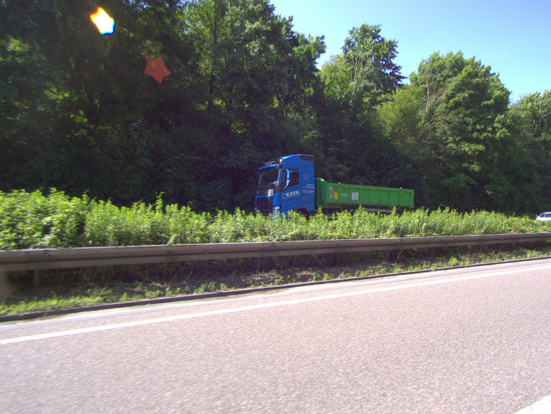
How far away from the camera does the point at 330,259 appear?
8.69 m

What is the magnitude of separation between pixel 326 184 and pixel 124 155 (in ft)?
42.7

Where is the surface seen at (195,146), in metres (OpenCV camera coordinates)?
(-5.89, -4.28, 25.57)

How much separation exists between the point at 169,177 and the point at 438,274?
61.2ft

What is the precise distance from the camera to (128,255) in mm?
6060

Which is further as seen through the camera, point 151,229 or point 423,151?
point 423,151

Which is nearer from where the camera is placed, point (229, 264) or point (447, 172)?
point (229, 264)

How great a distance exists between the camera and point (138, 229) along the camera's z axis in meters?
6.73

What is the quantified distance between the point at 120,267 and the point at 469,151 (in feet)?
133

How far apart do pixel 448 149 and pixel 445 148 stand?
1.05 feet

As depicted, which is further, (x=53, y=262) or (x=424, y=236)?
(x=424, y=236)

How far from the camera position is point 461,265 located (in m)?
9.63

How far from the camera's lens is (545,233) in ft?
45.2

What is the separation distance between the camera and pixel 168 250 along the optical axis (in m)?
6.31

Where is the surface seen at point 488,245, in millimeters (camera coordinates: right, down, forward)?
(7983, 1372, 12816)

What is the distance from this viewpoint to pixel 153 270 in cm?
648

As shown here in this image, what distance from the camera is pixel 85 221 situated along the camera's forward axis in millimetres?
6612

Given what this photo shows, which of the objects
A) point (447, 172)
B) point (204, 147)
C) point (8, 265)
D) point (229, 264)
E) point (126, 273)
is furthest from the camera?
point (447, 172)

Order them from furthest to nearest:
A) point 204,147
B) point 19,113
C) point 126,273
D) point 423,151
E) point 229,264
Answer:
point 423,151 → point 204,147 → point 19,113 → point 229,264 → point 126,273

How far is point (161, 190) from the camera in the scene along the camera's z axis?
25.1 meters

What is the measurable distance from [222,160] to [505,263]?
18175mm

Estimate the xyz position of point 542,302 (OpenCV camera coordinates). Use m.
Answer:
(4.56, 1.56, 5.81)

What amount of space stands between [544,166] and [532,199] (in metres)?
6.76
